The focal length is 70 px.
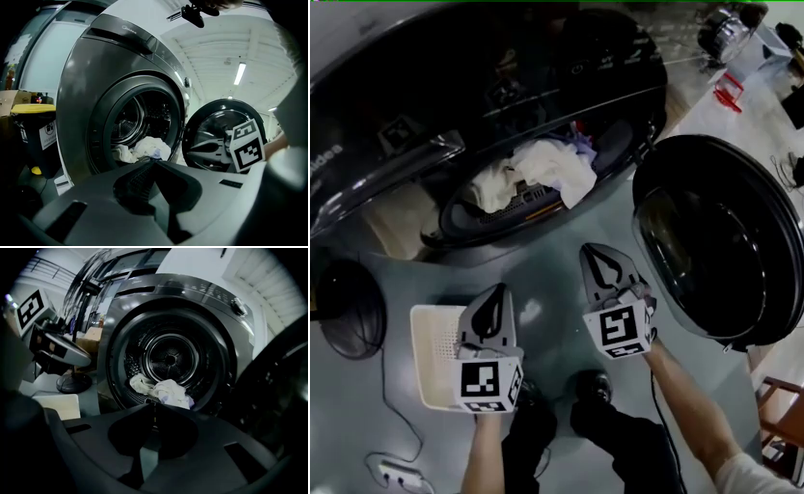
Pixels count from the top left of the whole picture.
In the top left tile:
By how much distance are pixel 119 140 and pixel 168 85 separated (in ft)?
2.026

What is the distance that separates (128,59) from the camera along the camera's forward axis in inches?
5.30

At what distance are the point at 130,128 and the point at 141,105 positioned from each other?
0.264 metres

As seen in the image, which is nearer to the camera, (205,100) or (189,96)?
(189,96)

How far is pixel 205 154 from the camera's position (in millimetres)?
153

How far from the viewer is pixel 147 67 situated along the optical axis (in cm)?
17.1

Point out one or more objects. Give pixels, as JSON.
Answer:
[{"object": "yellow lid", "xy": [31, 109]}]

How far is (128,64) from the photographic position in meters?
0.138

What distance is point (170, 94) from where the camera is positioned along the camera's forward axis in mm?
297

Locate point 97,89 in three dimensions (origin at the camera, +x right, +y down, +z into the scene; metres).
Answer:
(-0.110, -0.068, 0.116)

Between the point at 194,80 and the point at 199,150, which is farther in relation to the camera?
the point at 194,80

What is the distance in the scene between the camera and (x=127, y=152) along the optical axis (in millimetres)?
261

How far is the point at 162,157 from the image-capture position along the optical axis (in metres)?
0.331

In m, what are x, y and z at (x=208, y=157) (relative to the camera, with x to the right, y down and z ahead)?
(0.134, 0.081, 0.144)

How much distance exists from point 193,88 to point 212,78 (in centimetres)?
102.6

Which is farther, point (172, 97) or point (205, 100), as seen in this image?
point (205, 100)

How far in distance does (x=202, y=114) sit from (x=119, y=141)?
68.7 centimetres

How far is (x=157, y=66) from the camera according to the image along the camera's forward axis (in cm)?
19.1
